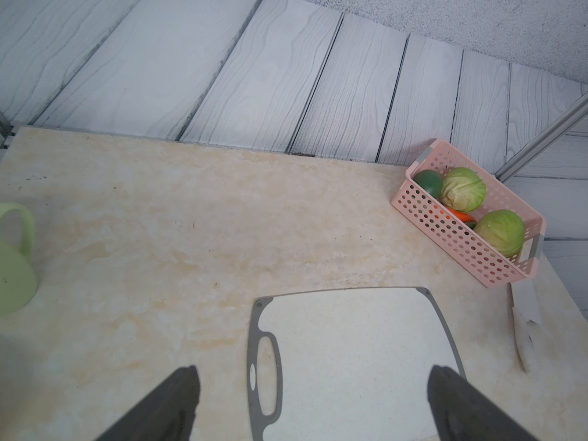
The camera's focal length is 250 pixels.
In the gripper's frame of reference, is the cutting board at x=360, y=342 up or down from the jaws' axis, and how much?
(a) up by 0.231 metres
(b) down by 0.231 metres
b
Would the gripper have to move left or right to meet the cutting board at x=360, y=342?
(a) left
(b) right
b
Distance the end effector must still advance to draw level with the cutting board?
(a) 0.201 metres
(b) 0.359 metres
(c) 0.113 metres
a
